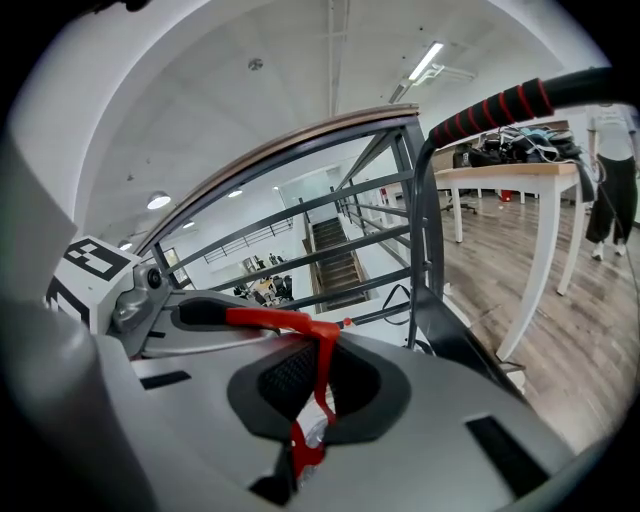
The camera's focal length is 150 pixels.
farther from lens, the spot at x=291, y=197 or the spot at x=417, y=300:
the spot at x=291, y=197
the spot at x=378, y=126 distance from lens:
0.37 m
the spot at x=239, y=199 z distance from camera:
5.91 m
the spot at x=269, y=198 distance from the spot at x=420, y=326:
6.83 m
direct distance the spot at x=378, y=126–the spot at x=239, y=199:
7.07 m
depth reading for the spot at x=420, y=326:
0.34 m
